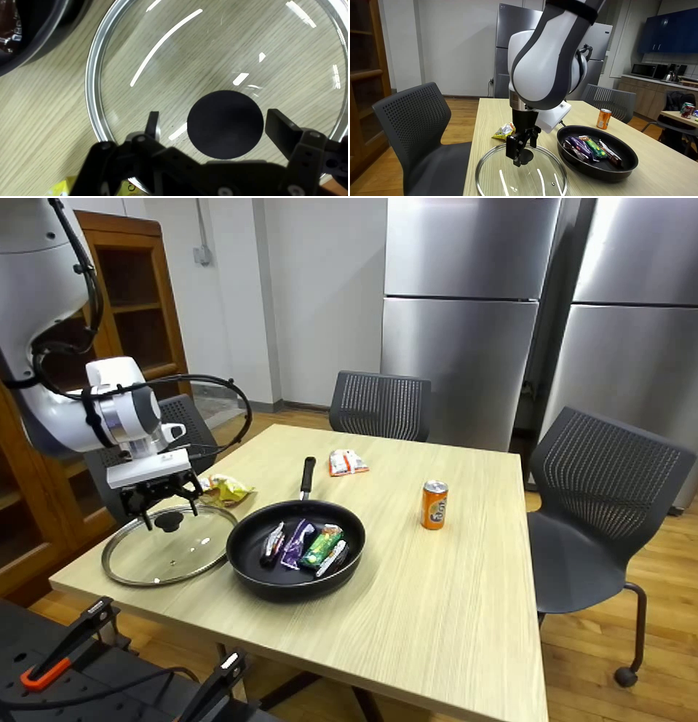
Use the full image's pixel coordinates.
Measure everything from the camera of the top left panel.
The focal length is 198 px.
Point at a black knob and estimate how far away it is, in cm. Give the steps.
Position in the image: (225, 124)
Opposite edges: (187, 124), (263, 124)
Apparent size = 263 - 187 = 76 px
Actual size ≈ 5.7 cm
Distance = focal length * actual size / apparent size = 198 * 5.7 / 76 = 14.9 cm
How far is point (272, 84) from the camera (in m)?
0.206
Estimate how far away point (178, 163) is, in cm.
8.6
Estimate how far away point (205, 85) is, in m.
0.213
